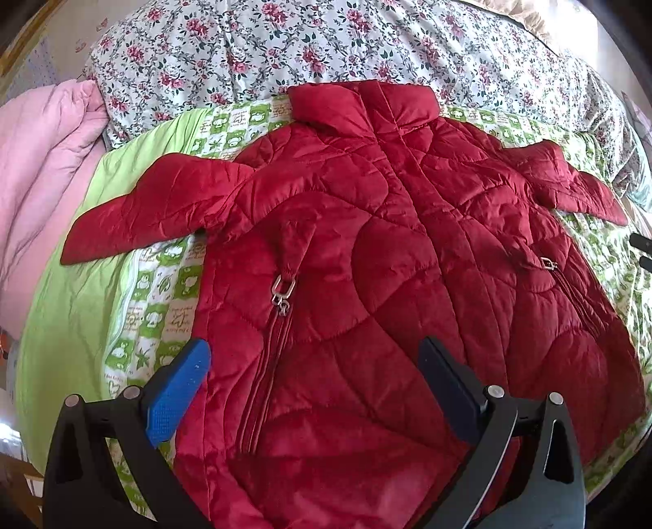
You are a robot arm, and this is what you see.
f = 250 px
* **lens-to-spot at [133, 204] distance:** 31.2 centimetres
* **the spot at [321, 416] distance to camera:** 16.5 centimetres
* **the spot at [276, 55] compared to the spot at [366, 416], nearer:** the spot at [366, 416]
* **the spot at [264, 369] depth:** 19.2 centimetres
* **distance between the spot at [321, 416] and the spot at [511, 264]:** 24.7 centimetres
